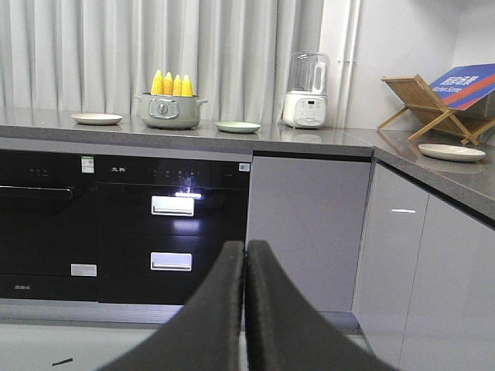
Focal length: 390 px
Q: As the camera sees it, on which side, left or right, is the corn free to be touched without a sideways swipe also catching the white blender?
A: Left.
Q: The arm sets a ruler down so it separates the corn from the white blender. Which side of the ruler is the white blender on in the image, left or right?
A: Right.
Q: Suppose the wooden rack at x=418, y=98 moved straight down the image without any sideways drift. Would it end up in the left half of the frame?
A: No.
